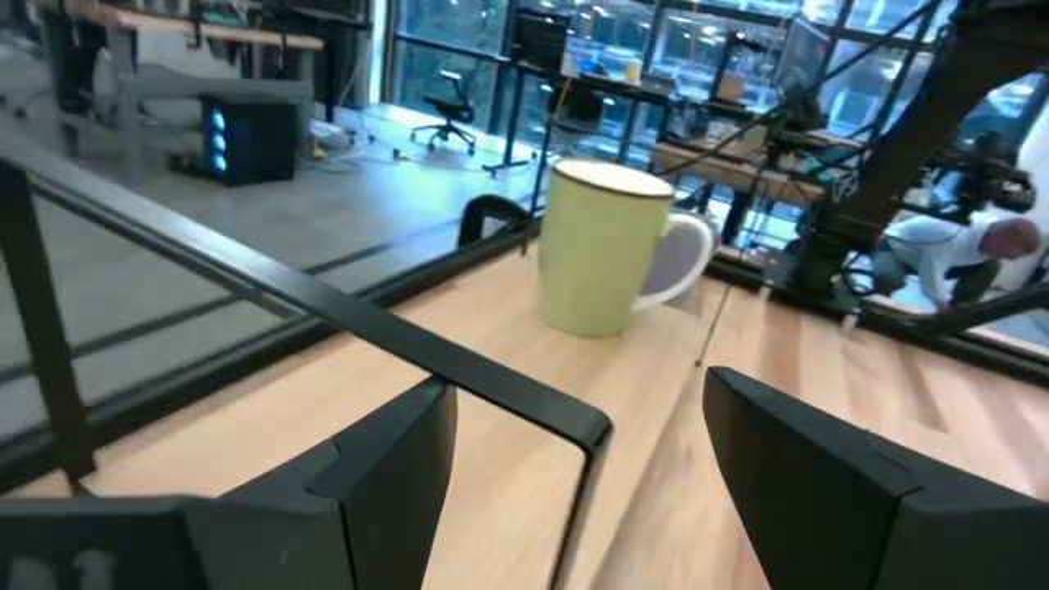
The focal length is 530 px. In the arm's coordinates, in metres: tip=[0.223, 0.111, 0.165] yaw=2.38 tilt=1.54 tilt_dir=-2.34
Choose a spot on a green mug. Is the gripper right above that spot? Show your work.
Green mug: pixel (607, 246)
Spot straight below the gripper: below the picture
Offset right in the picture ~ 0.052 m
Offset up in the picture ~ 0.263 m
Picture right, in the arm's axes = (cos(yaw), sin(yaw)) = (cos(2.38), sin(2.38)) = (-0.724, 0.690)
Picture up, in the arm's axes = (-sin(yaw), cos(yaw)) = (-0.690, -0.724)
Move = offset right * picture right + offset up * picture up = 0.052 * (-0.724, 0.690) + 0.263 * (-0.690, -0.724) = (-0.219, -0.155) m
Target = tip + move = (0.223, 0.111) + (-0.219, -0.155) = (0.004, -0.044) m
Distance to move = sqrt((-0.219)**2 + (-0.155)**2) = 0.268 m
Lined up (within 0.02 m)? 0.268 >= 0.02, so no
